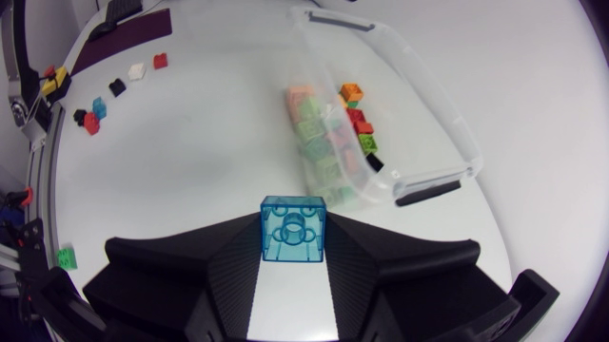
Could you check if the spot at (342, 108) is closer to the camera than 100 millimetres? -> no
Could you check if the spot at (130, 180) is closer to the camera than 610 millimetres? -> yes
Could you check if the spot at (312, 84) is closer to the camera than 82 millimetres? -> no
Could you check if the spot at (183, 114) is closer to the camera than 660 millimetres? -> yes
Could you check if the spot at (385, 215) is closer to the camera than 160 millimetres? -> no
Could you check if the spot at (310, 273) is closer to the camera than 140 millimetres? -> no
